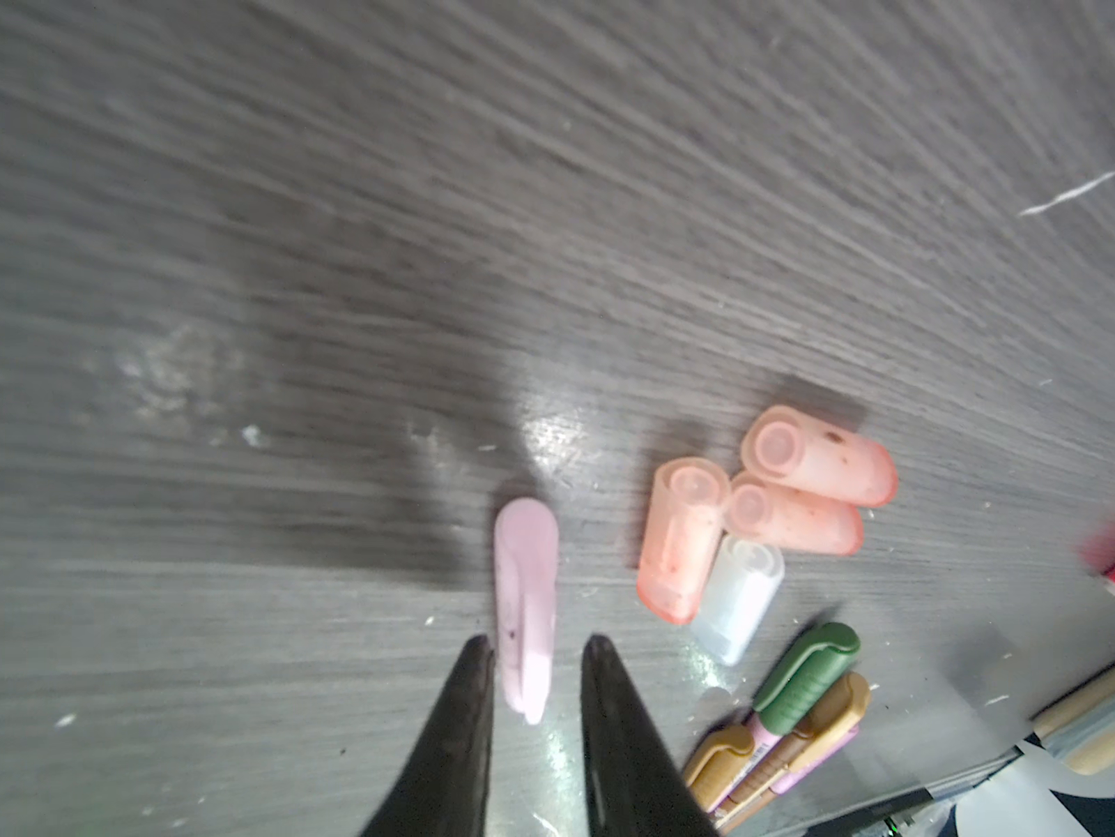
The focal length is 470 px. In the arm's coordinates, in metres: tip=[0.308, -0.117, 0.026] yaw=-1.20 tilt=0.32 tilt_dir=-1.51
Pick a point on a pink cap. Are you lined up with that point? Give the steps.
Pink cap: at (525, 524)
Going straight down, the gripper lands at: (520, 636)
Error right in the image ≈ 0.003 m
Error up in the image ≈ 0.024 m
Image right, in the arm's axes = (cos(yaw), sin(yaw)) = (cos(-1.20), sin(-1.20)) = (0.362, -0.932)
Image up, in the arm's axes = (-sin(yaw), cos(yaw)) = (0.932, 0.362)
Move = error right × image right + error up × image up = 0.003 × (0.362, -0.932) + 0.024 × (0.932, 0.362) = (0.023, 0.006) m
New position = tip + move = (0.308, -0.117) + (0.023, 0.006) = (0.331, -0.111) m
Distance to move = √(0.023² + 0.006²) = 0.024 m
Lined up (within 0.02 m)? 0.024 ≥ 0.02, so no
